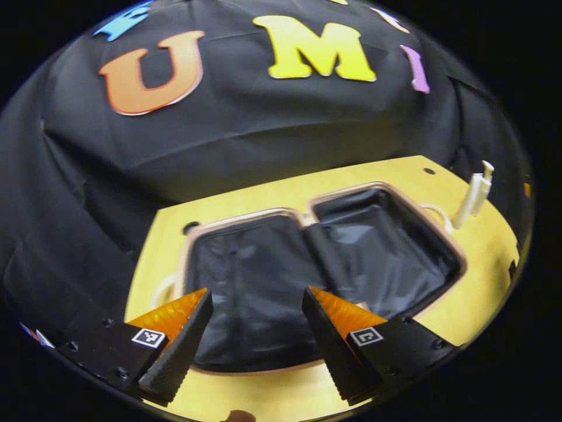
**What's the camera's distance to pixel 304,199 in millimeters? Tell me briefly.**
Pixel 304,199 sits about 480 mm away.

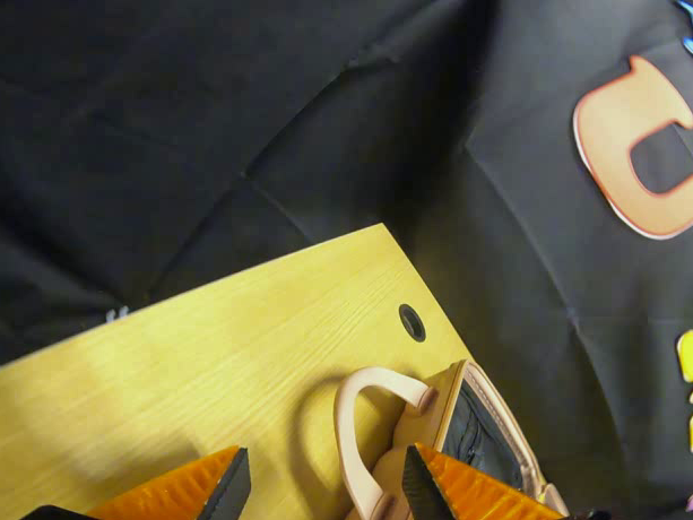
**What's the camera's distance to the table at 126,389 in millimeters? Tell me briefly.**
The table at 126,389 sits about 131 mm away.

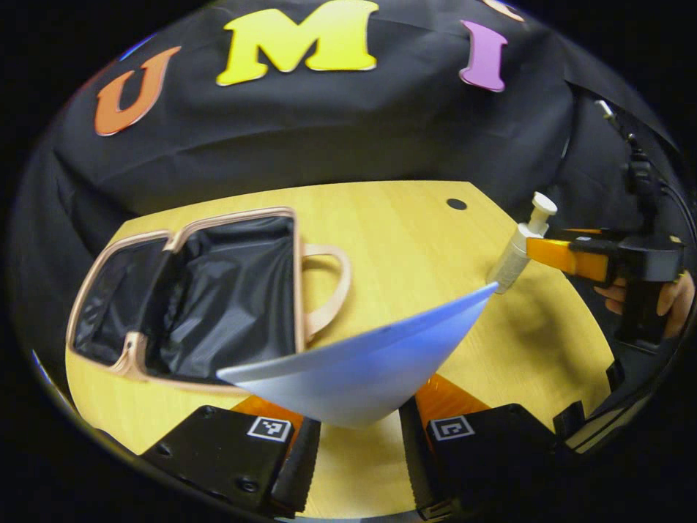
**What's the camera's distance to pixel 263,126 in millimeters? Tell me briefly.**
Pixel 263,126 sits about 411 mm away.

